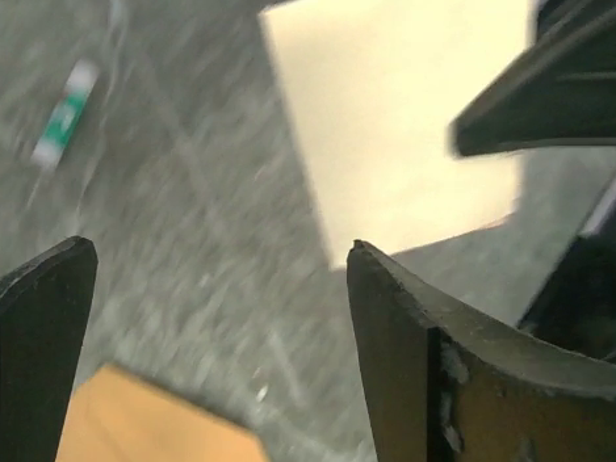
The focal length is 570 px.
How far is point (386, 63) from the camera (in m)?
0.152
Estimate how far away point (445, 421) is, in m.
0.077
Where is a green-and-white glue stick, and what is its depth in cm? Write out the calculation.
Position in the image: (53, 142)
Opposite edges: (41, 166), (91, 64)
Apparent size = √((91 - 41)² + (166 - 64)²) = 114 px
Physical size ≈ 9.0 cm
Distance = focal length · physical size / apparent size = 570 · 9.0 / 114 = 45.0 cm
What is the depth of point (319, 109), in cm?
15.9
